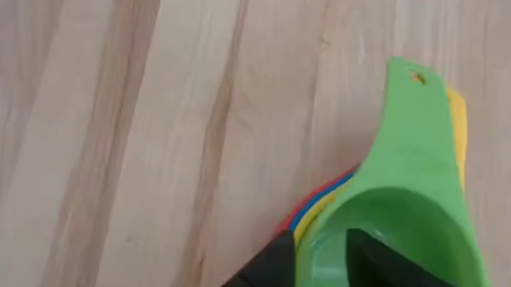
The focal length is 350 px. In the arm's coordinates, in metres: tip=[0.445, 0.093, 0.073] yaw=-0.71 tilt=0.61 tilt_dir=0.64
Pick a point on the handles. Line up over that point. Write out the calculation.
Handles: pixel (318, 241)
Where the gripper would land: (315, 243)
Offset right in the picture ≈ 0.003 m
Offset up in the picture ≈ 0.001 m
Picture right, in the arm's axes = (cos(yaw), sin(yaw)) = (cos(-0.71), sin(-0.71)) = (0.758, -0.652)
Picture up, in the arm's axes = (-sin(yaw), cos(yaw)) = (0.652, 0.758)
Move = offset right * picture right + offset up * picture up = 0.003 * (0.758, -0.652) + 0.001 * (0.652, 0.758) = (0.003, -0.001) m
Target = tip + move = (0.445, 0.093) + (0.003, -0.001) = (0.448, 0.092) m
Length of the move = sqrt(0.003^2 + (-0.001)^2) = 0.003 m
Lined up before the move (within 0.02 m)? 0.003 < 0.02, so yes
